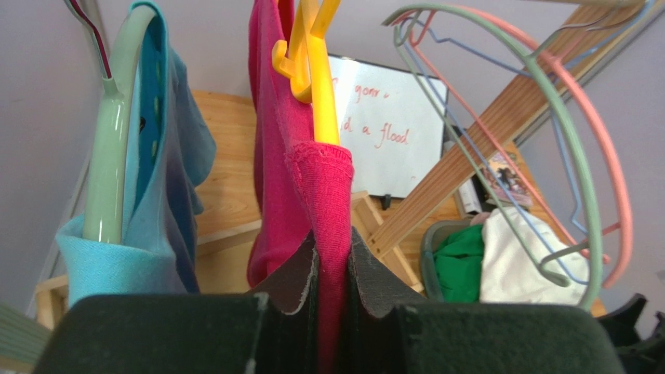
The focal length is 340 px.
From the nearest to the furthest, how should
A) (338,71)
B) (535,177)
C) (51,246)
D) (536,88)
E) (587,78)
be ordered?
(536,88) → (51,246) → (338,71) → (587,78) → (535,177)

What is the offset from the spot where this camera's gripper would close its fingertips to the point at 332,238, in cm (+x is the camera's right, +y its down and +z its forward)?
(-0.1, -0.2, -3.3)

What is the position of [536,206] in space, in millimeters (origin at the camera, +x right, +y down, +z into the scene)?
(576, 47, 969)

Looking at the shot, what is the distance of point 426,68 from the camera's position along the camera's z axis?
862 mm

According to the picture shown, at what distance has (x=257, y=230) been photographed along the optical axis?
0.625 meters

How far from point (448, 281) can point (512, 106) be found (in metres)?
0.364

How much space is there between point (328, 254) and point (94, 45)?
736 millimetres

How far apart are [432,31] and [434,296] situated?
22.25 inches

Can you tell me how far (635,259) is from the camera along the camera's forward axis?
803 mm

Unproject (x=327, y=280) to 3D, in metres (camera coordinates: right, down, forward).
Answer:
(-0.003, 0.030, 0.112)

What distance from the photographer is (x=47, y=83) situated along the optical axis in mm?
530

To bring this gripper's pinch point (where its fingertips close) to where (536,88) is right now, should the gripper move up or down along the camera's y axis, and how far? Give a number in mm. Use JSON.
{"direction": "up", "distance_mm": 127}

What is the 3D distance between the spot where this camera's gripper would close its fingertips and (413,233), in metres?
0.659

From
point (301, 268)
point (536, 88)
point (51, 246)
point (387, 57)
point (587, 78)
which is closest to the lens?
point (301, 268)

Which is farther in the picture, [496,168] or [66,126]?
[496,168]

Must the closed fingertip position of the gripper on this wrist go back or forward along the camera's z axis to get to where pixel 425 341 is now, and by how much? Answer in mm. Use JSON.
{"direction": "back", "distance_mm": 114}

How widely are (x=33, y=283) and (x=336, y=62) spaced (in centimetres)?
66.6

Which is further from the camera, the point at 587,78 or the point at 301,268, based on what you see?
the point at 587,78

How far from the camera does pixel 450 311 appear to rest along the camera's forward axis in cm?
3.3

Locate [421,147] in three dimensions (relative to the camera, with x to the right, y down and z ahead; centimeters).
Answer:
(20.1, -10.2, 80.3)

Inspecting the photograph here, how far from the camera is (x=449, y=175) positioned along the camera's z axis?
48.5 centimetres

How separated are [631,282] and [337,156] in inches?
39.89

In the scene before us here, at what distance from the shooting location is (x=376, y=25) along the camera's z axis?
75.0 cm

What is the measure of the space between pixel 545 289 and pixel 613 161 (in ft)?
1.121

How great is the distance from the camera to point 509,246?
60.7cm

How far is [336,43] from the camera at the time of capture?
77.5 centimetres

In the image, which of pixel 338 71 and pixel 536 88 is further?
pixel 338 71
